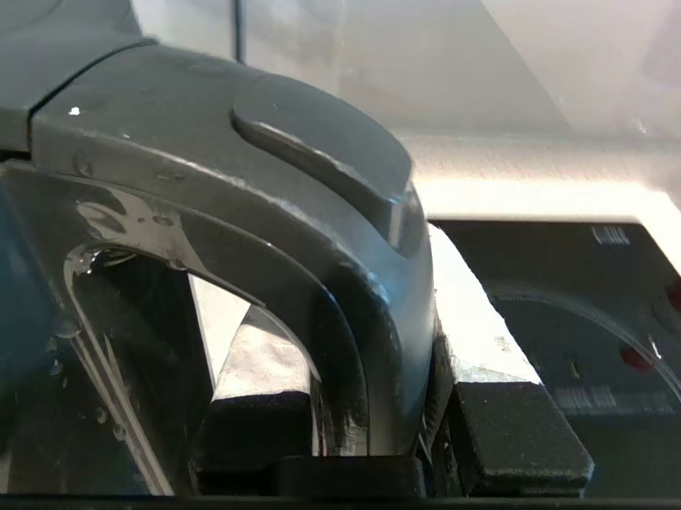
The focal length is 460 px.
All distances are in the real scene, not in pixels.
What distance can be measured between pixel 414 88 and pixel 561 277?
0.207 metres

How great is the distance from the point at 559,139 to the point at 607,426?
0.942 ft

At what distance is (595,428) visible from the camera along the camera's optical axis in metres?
0.291

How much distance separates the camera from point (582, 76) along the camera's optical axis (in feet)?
1.397

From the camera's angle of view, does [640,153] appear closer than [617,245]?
No

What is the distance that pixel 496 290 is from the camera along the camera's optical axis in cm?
35.8

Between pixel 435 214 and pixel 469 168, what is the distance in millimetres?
70

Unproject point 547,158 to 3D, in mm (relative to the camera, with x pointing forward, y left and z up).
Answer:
(465, -205, 96)

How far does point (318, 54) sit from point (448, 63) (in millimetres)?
114

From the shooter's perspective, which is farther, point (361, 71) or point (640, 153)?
point (640, 153)

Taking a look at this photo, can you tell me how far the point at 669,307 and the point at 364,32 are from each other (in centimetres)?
32.5

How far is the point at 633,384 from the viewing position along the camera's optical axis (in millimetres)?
314

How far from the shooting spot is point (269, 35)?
0.378 metres

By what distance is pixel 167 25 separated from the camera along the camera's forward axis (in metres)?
0.368

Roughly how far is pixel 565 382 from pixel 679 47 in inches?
12.51

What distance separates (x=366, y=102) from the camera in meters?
0.429

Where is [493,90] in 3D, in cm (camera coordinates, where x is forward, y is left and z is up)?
(42.9, -14.0, 15.1)

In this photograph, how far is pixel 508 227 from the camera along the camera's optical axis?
0.406 m

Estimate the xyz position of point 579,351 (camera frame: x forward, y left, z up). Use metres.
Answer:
(0.327, -0.167, -0.068)

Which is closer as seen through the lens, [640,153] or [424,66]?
[424,66]

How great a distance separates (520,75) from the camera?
420 mm
